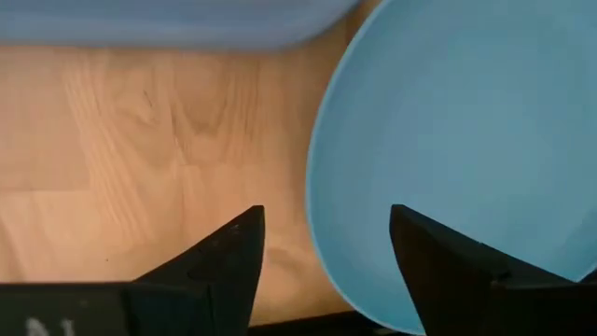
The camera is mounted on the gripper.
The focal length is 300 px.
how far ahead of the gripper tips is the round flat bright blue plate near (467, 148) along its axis 97 millimeters ahead.
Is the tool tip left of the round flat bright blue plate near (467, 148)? Yes.
